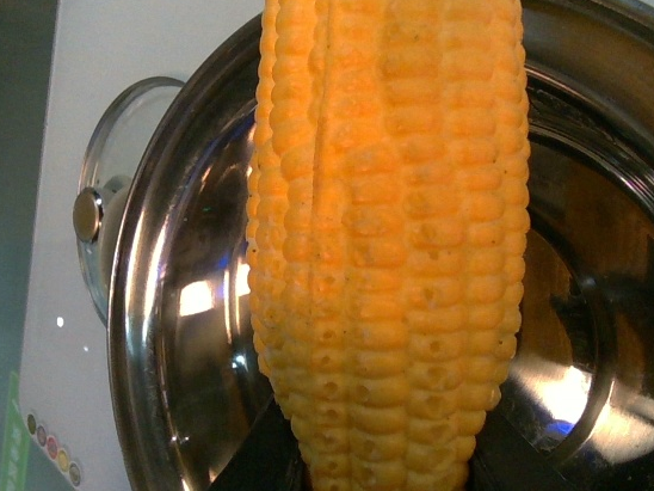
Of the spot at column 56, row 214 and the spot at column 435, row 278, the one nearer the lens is the spot at column 435, row 278.
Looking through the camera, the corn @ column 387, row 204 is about 6 cm away.
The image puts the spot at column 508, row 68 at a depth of 7 cm.
